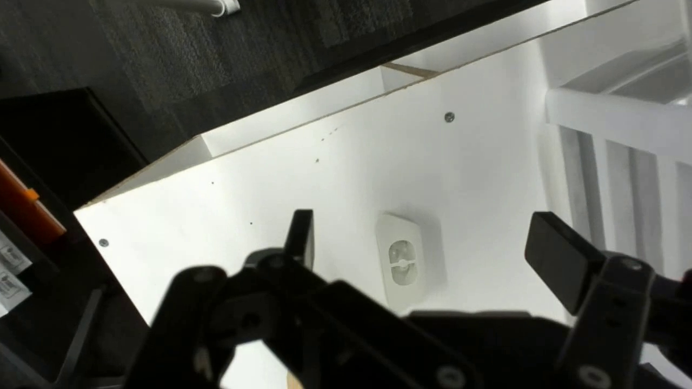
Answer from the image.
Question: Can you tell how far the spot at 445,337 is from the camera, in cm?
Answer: 8.5 cm

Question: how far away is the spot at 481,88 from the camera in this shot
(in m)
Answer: 0.293 m

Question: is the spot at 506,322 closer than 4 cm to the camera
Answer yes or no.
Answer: no

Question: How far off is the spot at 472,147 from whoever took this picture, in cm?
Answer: 30.8 cm

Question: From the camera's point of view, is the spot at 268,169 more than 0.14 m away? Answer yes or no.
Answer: yes

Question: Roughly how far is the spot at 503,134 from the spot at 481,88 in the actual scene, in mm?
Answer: 41 mm

